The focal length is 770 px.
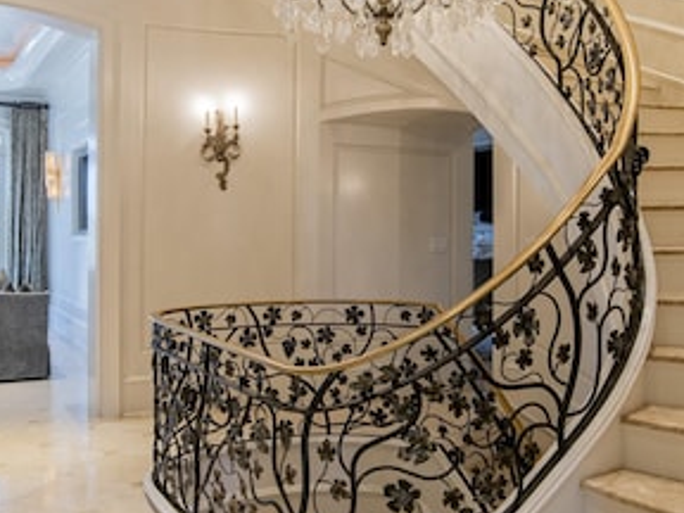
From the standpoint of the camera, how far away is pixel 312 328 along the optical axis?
5898 mm

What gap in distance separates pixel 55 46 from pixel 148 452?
5.45 metres

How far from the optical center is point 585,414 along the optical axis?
2.74 metres

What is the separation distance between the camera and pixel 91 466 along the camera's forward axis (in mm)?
4725

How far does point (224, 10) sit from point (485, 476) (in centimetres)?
464

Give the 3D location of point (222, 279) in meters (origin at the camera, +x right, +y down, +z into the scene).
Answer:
(-0.99, 0.18, 6.27)

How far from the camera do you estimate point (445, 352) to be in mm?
2708

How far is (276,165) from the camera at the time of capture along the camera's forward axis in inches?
254

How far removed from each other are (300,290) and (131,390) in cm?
158

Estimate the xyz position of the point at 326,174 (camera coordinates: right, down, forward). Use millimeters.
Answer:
(-141, -709, 6658)

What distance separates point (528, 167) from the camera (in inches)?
163

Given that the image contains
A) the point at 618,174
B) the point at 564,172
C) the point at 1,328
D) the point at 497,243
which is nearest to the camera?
the point at 618,174

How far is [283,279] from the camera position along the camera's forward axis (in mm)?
6493

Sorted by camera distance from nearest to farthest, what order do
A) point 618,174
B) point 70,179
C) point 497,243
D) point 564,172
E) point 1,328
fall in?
point 618,174
point 564,172
point 497,243
point 1,328
point 70,179

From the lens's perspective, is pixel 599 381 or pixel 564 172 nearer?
pixel 599 381

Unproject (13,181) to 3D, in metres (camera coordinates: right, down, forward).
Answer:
(-4.94, -1.12, 11.39)

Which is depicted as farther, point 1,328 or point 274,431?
point 1,328

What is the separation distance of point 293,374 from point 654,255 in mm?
1569

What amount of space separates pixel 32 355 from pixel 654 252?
609 centimetres

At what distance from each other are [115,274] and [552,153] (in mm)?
3459

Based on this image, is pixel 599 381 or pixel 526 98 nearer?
pixel 599 381

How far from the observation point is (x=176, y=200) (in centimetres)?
612

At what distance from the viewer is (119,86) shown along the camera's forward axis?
589 cm
